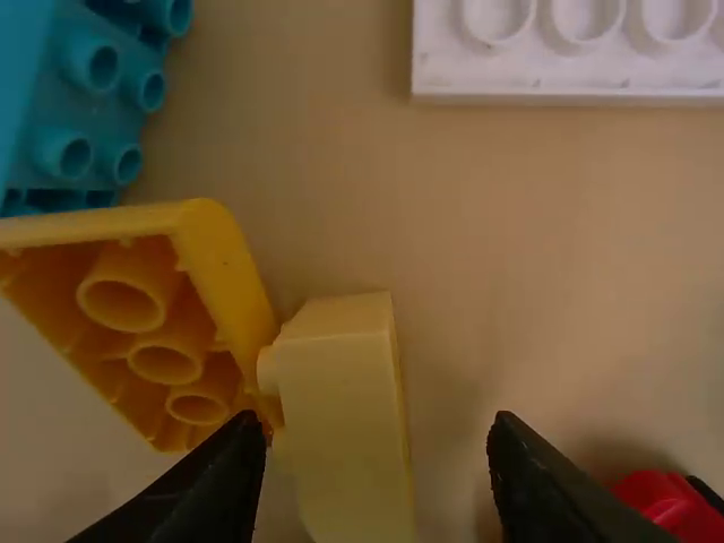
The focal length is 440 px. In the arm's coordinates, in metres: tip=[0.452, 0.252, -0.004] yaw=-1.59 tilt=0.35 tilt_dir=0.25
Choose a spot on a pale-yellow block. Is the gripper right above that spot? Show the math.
Pale-yellow block: at (345, 430)
Where the gripper would land: (374, 436)
Gap right in the image ~ -0.004 m
Gap up in the image ~ 0.008 m
Image right, in the arm's axes = (cos(yaw), sin(yaw)) = (cos(-1.59), sin(-1.59)) = (-0.019, -1.000)
Image up, in the arm's axes = (-sin(yaw), cos(yaw)) = (1.000, -0.019)
Move = gap right * image right + gap up * image up = -0.004 * (-0.019, -1.000) + 0.008 * (1.000, -0.019) = (0.008, 0.004) m
New position = tip + move = (0.452, 0.252) + (0.008, 0.004) = (0.460, 0.256) m
Length of the move = sqrt(0.008**2 + 0.004**2) = 0.009 m
Lined up (within 0.02 m)? 0.009 < 0.02, so yes
